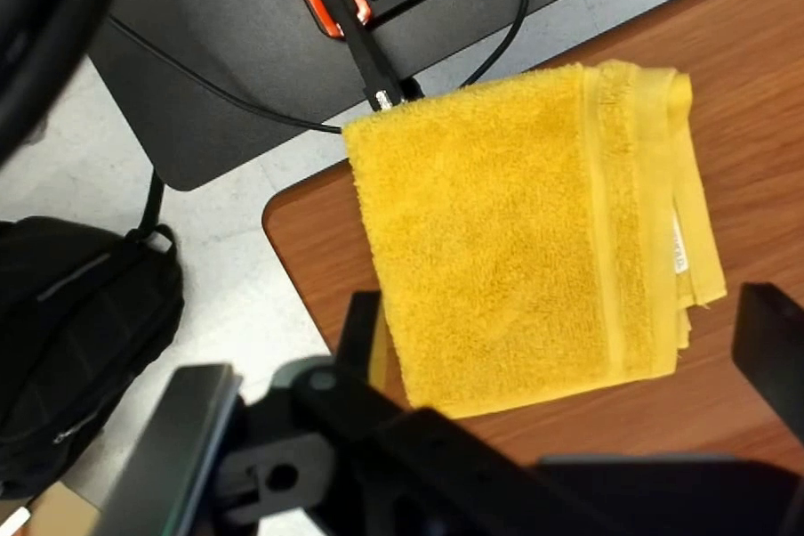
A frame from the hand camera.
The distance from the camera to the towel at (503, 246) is 33.2 centimeters.
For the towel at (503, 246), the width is 17.2 centimeters.
